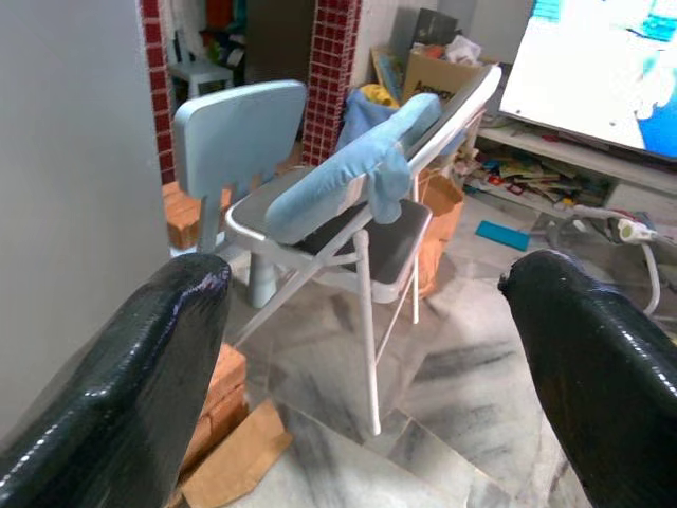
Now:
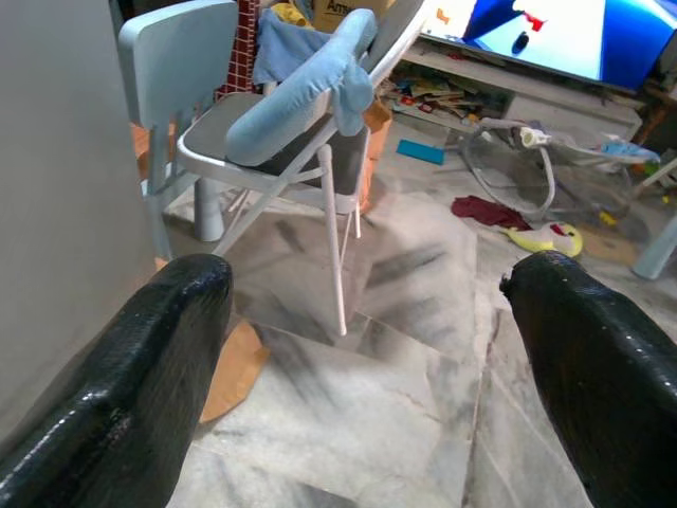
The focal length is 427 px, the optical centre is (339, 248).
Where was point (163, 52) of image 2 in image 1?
[218, 129]
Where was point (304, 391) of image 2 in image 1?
[318, 494]
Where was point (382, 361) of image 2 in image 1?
[415, 475]
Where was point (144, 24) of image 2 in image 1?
[202, 105]
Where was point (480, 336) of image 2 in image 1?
[545, 465]
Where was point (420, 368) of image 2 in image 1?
[460, 494]
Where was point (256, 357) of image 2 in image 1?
[274, 443]
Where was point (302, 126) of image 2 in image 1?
[334, 210]
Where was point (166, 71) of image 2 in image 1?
[221, 147]
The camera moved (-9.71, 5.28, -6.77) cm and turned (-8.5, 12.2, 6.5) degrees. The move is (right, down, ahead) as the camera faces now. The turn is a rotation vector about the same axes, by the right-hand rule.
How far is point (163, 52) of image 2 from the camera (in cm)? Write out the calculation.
In image 1: (218, 129)
Lens distortion: small
With the camera's turn undone = (218, 129) rotated by (8.5, -12.2, -6.5) degrees = (82, 64)
Parallax in x = 82 − 163 = -81 px
Pixels from centre = 82 − 339 = -257 px
Depth = (focal length × move right − pixels from centre × move ahead) / parallax = (427 × (-9.71) − (-257) × (-6.77)) / (-81) = (-4146.17 − 1739.89) / (-81) = -5886.06 / (-81) = 72.7 cm
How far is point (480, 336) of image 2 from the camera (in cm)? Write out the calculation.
In image 1: (545, 465)
Lens distortion: small
With the camera's turn undone = (545, 465) rotated by (8.5, -12.2, -6.5) degrees = (451, 361)
Parallax in x = 451 − 480 = -29 px
Pixels from centre = 451 − 339 = 112 px
Depth = (focal length × move right − pixels from centre × move ahead) / parallax = (427 × (-9.71) − 112 × (-6.77)) / (-29) = (-4146.17 − (-758.24)) / (-29) = -3387.93 / (-29) = 116.8 cm
